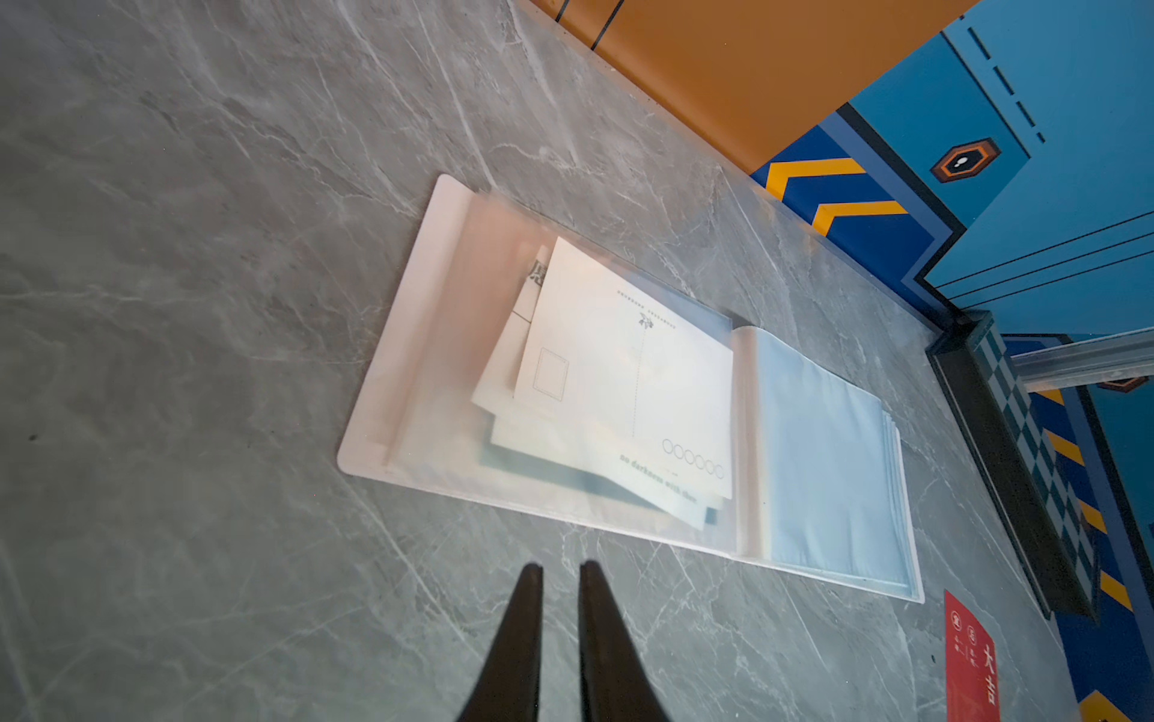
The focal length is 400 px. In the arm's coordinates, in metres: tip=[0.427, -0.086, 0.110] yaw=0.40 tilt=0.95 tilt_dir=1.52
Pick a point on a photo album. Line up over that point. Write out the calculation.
Photo album: at (562, 394)
Going straight down, the gripper lands at: (450, 553)
Offset right in the picture ~ 0.042 m
Offset up in the picture ~ 0.065 m
Picture right, in the arm's axes = (cos(yaw), sin(yaw)) = (cos(0.40), sin(0.40)) = (0.921, 0.389)
Picture up, in the arm's axes = (-sin(yaw), cos(yaw)) = (-0.389, 0.921)
Move = offset right * picture right + offset up * picture up = 0.042 * (0.921, 0.389) + 0.065 * (-0.389, 0.921) = (0.013, 0.076) m
Goal = tip + move = (0.427, -0.086) + (0.013, 0.076) = (0.440, -0.010) m
Length of the move = sqrt(0.013**2 + 0.076**2) = 0.077 m
Lined up to begin with (within 0.02 m)? 0.077 >= 0.02, so no
